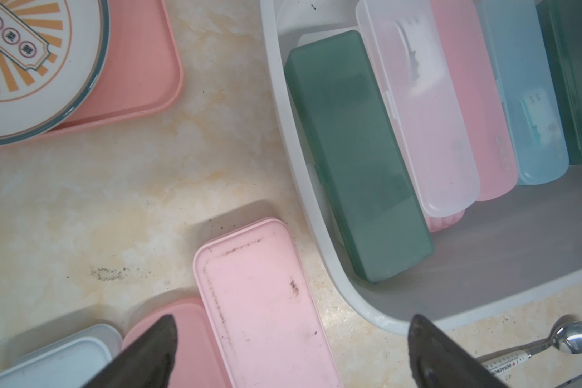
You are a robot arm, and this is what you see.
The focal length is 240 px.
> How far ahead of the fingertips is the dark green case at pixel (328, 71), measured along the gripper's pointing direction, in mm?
roughly 157 mm
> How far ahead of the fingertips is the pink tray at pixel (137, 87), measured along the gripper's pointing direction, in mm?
roughly 177 mm
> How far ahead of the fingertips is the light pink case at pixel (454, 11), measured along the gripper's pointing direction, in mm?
roughly 237 mm
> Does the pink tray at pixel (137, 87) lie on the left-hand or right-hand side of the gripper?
left
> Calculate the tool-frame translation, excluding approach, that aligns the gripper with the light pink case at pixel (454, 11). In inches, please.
7.0 in right, then 5.0 in up
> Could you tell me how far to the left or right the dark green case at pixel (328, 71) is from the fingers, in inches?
1.5 in right
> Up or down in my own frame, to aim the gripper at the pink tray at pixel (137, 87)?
up
